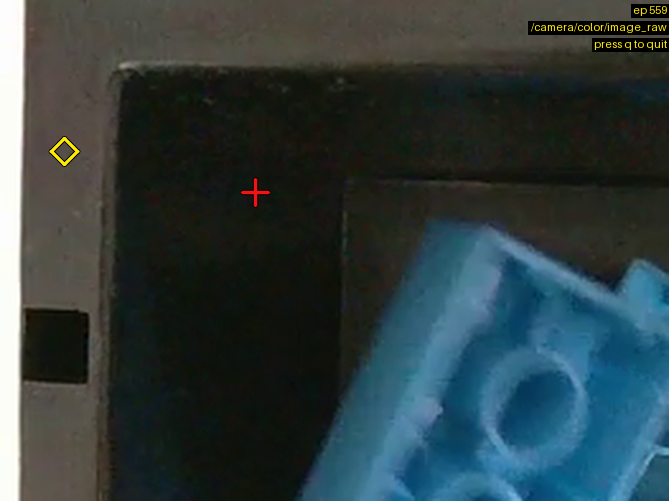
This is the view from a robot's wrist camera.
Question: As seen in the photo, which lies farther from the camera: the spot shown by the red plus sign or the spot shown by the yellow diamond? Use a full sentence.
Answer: Between the spot shown by the red plus sign and the spot shown by the yellow diamond, the one lying at greater depth is the spot shown by the red plus sign.

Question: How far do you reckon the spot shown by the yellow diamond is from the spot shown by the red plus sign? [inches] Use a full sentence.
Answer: distance from the spot shown by the yellow diamond to the spot shown by the red plus sign is roughly 1.4 in

